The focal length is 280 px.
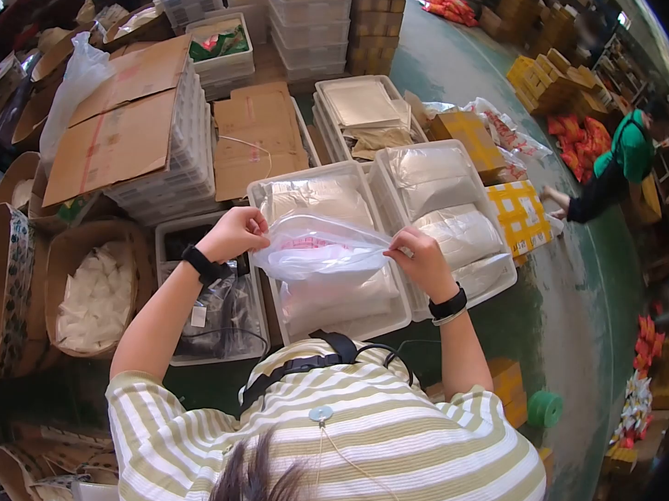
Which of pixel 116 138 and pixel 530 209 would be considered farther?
pixel 530 209

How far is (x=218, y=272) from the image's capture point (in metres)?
0.37

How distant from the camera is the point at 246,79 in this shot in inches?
57.07

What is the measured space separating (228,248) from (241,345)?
26.85 inches

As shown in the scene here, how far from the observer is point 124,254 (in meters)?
1.04

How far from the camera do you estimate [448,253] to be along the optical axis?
2.794ft

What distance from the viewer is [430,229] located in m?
0.88

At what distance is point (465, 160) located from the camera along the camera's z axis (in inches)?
38.56

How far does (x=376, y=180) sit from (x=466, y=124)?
626mm

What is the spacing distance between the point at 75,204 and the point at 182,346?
0.71 m

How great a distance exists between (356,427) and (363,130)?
3.907ft

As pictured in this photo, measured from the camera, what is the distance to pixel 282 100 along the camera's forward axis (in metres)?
1.30

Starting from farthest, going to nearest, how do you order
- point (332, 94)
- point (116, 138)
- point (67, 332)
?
point (332, 94) → point (67, 332) → point (116, 138)

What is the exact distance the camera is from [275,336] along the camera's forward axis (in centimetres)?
109.7

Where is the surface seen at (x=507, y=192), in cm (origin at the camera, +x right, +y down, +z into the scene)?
(77.0, -24.3, 105.2)

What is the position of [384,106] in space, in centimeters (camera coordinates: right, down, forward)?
(26.6, -69.1, 123.5)

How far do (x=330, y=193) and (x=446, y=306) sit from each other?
59.5 cm

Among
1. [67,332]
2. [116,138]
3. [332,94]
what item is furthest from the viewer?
[332,94]

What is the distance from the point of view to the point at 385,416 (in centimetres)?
21.2

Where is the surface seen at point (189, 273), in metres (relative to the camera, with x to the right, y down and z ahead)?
(-0.183, 0.030, 0.325)

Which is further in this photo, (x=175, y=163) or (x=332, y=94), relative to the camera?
(x=332, y=94)

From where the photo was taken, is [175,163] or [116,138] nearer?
[116,138]

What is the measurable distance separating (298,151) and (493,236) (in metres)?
0.89
